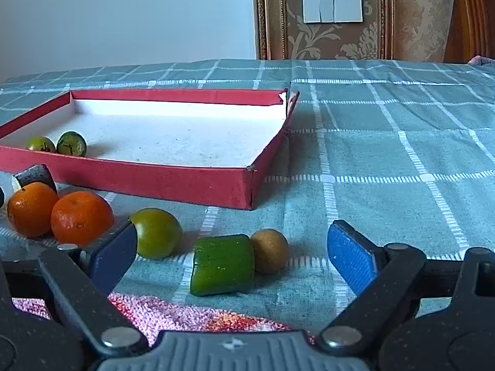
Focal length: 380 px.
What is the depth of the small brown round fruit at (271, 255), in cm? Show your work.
Real span ≈ 2.7 cm
Endpoints: (267, 228), (274, 274)
Apparent span = √((274 − 267)² + (274 − 228)²) = 47 px
Depth = focal length × real span ÷ apparent span = 380 × 2.7 ÷ 47 = 21.8 cm
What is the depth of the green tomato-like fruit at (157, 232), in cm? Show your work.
Real span ≈ 3.2 cm
Endpoints: (152, 207), (163, 258)
Apparent span = √((163 − 152)² + (258 − 207)²) = 52 px
Depth = focal length × real span ÷ apparent span = 380 × 3.2 ÷ 52 = 23.4 cm
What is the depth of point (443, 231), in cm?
23.0
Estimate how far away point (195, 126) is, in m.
0.434
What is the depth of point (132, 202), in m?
0.295
